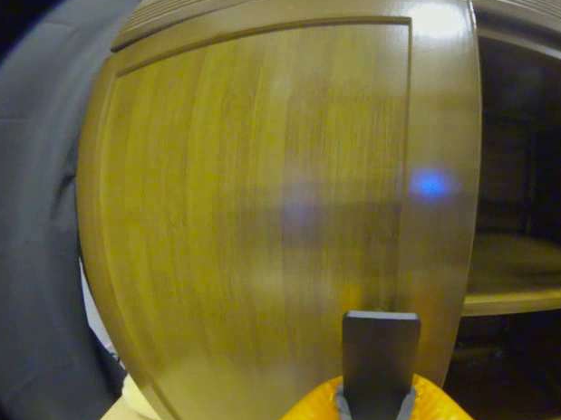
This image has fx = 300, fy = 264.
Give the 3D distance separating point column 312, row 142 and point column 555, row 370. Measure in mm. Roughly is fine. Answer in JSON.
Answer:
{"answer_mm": 521}
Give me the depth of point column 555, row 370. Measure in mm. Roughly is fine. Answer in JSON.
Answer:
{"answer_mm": 228}
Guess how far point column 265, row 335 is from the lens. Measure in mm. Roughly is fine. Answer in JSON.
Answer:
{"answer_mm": 152}
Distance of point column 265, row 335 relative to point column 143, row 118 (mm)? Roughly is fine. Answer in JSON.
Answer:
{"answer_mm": 159}
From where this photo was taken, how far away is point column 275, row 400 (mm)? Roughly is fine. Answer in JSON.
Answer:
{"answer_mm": 161}
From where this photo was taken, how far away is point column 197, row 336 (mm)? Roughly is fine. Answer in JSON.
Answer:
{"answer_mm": 165}
